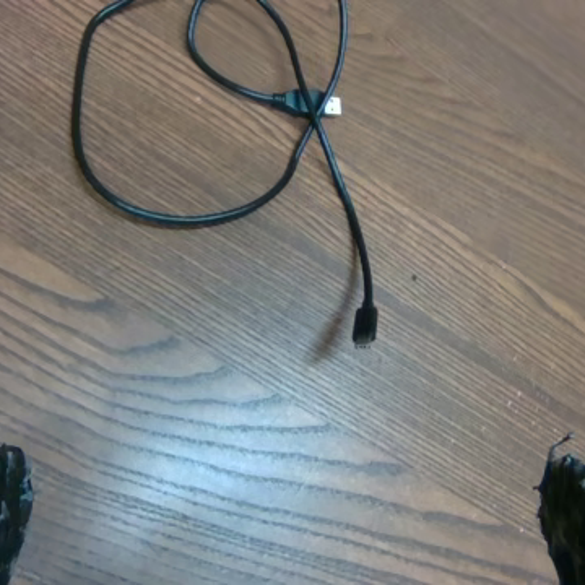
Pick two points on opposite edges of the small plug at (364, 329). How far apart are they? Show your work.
Physical size: about 2.2 cm
Endpoints: (363, 347), (367, 306)
Size in the image = sqrt((367 - 363)^2 + (347 - 306)^2) = 41 px
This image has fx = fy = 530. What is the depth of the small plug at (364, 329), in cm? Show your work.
Distance = focal length * physical size / size in the image = 530 * 2.2 / 41 = 28.4 cm
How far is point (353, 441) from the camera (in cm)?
28.5
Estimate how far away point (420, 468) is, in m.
0.29
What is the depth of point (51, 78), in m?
0.30
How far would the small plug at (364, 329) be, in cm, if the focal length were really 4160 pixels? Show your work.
Distance = focal length * physical size / size in the image = 4160 * 2.2 / 41 = 223.2 cm
